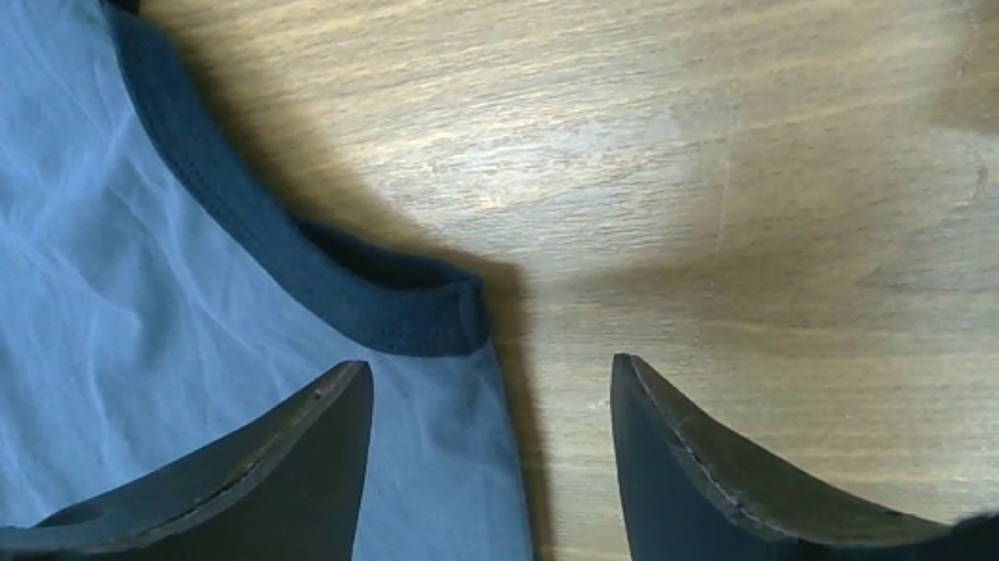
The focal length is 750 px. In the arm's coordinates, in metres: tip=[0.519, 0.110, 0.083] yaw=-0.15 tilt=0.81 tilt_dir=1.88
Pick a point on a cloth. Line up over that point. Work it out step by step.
Cloth: pixel (119, 299)
Going straight down, the gripper lands at: (572, 325)
Error right in the image ≈ -0.153 m
Error up in the image ≈ -0.003 m
Image right, in the arm's axes = (cos(yaw), sin(yaw)) = (cos(-0.15), sin(-0.15)) = (0.989, -0.149)
Image up, in the arm's axes = (-sin(yaw), cos(yaw)) = (0.149, 0.989)
Move = error right · image right + error up · image up = -0.153 · (0.989, -0.149) + (-0.003) · (0.149, 0.989) = (-0.152, 0.020) m
Target = tip + move = (0.519, 0.110) + (-0.152, 0.020) = (0.367, 0.130) m
Length of the move = √((-0.152)² + 0.020²) = 0.153 m
Lined up before moving (within 0.02 m)? 0.153 ≥ 0.02, so no
